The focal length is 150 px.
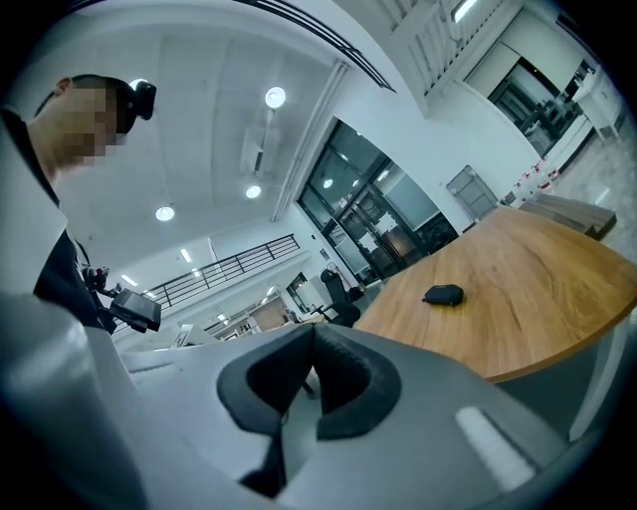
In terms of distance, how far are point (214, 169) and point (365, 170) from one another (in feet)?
12.544

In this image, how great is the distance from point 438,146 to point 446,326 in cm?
322.7

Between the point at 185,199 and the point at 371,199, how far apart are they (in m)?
4.845

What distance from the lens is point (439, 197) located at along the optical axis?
2.325 meters

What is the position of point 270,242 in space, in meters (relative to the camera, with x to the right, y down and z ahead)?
(-1.557, -0.258, 5.137)

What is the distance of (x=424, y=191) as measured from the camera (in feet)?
8.213

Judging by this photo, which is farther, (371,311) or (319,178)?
(319,178)

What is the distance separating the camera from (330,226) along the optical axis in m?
4.828

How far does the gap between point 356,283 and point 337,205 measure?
246.3 cm

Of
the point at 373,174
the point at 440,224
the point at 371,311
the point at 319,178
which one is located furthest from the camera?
the point at 319,178

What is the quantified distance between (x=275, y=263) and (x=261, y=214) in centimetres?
204.3

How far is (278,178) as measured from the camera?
458.1cm

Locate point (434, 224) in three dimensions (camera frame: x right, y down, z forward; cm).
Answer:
(255.7, -54.1, 271.2)

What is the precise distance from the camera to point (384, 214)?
353.0cm

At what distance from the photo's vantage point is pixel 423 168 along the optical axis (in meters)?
2.326

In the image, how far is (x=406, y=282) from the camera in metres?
0.807

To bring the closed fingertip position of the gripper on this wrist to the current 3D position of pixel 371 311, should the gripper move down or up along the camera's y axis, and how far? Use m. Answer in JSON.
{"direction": "down", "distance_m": 0.295}

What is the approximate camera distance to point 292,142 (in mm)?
3776

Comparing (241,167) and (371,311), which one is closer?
(371,311)

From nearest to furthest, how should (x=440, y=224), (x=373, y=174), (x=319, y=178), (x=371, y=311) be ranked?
1. (x=371, y=311)
2. (x=440, y=224)
3. (x=373, y=174)
4. (x=319, y=178)

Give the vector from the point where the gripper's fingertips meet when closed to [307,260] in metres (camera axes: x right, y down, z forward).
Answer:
(-0.286, 0.340, 5.497)

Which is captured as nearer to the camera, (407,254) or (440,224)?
(440,224)

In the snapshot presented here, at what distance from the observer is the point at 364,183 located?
3.538 meters

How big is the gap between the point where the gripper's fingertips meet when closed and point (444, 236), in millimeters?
3462

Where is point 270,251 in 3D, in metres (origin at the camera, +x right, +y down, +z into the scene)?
(-1.512, 0.053, 4.991)

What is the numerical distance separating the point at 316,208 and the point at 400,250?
9.753 feet

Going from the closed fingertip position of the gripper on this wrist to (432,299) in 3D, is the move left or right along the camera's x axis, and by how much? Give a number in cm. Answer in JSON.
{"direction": "right", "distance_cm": 37.1}
